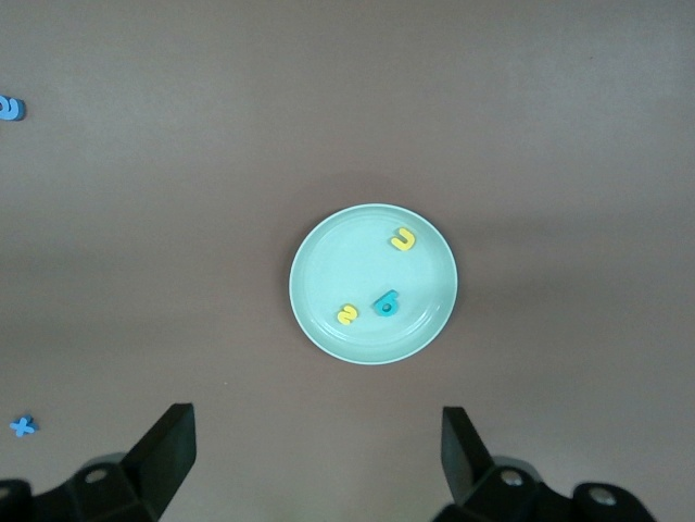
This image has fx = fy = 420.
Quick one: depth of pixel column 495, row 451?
about 58.7 cm
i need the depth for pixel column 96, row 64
about 44.3 cm
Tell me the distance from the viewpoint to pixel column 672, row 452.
about 59.5 cm
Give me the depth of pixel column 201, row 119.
about 46.1 cm
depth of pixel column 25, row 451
about 56.3 cm
